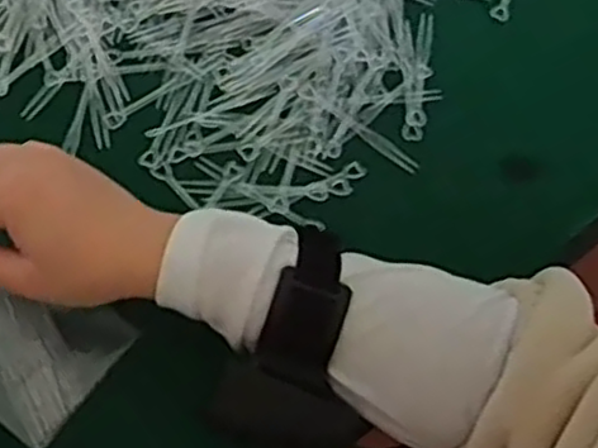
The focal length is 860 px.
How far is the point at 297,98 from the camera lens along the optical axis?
534 millimetres

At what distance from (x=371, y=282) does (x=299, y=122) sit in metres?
0.15

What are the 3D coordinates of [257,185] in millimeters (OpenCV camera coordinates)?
(-25, -23, 508)

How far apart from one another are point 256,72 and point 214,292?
0.589ft

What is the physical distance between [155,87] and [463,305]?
23.7cm

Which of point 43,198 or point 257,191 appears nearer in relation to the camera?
point 43,198

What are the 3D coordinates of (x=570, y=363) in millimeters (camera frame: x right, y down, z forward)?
(120, 62, 398)

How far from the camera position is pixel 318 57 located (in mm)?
547

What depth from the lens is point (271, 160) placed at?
0.52 m

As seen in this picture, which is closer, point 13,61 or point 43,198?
point 43,198

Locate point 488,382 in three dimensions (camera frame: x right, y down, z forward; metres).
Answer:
(0.084, 0.071, 0.399)

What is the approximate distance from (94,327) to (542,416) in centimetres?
22.6

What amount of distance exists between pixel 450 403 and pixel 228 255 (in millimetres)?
124

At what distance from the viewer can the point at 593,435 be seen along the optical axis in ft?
1.18

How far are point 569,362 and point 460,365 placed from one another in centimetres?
4.7

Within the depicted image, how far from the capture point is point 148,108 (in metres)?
0.53

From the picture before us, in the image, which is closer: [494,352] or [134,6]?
[494,352]

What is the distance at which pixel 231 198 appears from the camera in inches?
19.82

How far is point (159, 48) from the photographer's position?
54.6 centimetres

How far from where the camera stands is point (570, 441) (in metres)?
0.36

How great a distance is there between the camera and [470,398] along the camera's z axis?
403 mm
